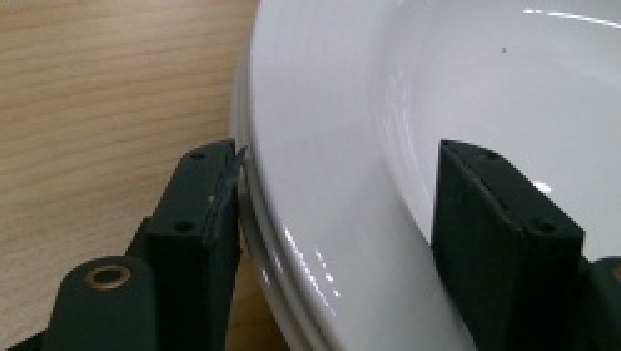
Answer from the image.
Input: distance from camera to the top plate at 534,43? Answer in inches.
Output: The top plate at 534,43 sits about 7.0 inches away.
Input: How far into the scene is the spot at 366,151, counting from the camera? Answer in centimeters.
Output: 9.7 centimeters from the camera.
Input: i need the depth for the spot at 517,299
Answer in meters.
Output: The spot at 517,299 sits about 0.070 meters away.
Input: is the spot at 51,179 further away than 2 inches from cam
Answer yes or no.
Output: yes
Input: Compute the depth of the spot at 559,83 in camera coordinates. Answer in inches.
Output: Maybe 6.9 inches.
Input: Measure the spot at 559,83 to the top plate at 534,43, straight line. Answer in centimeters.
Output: approx 1.5 centimeters
